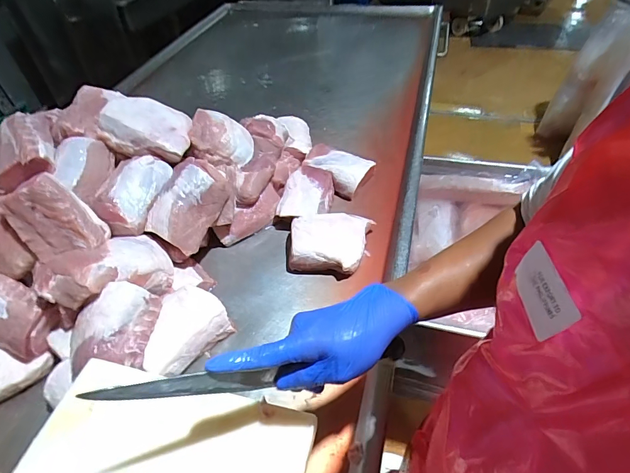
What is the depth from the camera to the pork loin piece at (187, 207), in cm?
74.4
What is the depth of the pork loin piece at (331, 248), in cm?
79.2
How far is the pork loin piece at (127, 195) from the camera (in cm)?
73.6
